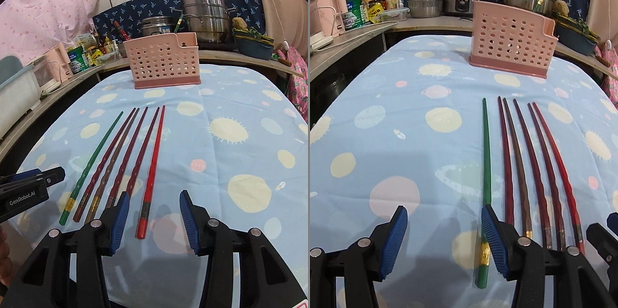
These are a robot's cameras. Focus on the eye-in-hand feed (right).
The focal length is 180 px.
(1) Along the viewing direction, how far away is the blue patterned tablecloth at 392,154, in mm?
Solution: around 178 millimetres
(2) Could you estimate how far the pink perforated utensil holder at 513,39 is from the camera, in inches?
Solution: around 11.2 inches
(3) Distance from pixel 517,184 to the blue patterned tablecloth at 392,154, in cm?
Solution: around 13.7 centimetres
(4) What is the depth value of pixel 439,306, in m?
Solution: around 0.095 metres
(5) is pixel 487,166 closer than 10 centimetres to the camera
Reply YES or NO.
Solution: NO
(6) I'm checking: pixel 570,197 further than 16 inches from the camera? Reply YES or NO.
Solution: NO
